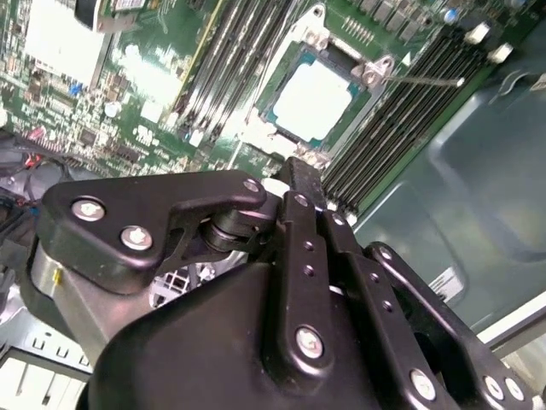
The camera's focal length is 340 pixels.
depth to the spot at pixel (345, 312): 90mm.
farther one between the spot at pixel (421, 303) and the spot at pixel (252, 319): The spot at pixel (421, 303).
the spot at pixel (166, 261) camera distance: 98mm.
camera range to the spot at pixel (298, 45): 220mm.
viewer distance to the spot at pixel (98, 201): 77mm.
sensor-to-spot at pixel (147, 284) distance: 75mm.
